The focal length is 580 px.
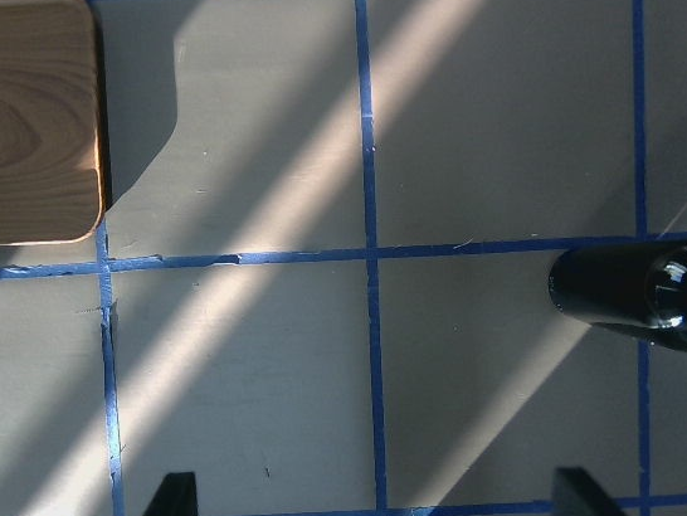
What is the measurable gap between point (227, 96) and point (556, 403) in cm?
40.6

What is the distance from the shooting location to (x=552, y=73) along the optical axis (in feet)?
1.717

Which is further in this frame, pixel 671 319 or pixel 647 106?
pixel 647 106

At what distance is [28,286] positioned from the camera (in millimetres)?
519

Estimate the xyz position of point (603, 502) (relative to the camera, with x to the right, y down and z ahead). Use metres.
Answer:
(0.056, 0.053, 0.126)

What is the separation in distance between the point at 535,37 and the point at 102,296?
17.72 inches

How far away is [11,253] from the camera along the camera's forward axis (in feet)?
1.699

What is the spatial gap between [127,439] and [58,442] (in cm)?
6.4

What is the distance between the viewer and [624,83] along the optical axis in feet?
1.722

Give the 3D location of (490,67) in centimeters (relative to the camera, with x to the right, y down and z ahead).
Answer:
(12.9, -16.8, 52.2)

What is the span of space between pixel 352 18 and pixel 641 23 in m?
0.254

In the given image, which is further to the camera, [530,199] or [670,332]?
[530,199]

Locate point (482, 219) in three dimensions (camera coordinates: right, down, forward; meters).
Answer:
(0.124, -0.034, 0.526)

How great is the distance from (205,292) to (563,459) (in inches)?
14.17

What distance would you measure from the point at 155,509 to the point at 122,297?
0.429m

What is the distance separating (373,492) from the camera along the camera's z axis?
53.1 centimetres

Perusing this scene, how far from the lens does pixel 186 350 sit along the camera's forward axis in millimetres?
524

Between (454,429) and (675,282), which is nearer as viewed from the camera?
(675,282)

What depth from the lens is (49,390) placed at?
1.713 feet

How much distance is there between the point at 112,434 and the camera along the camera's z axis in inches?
20.65

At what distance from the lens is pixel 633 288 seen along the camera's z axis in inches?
15.17
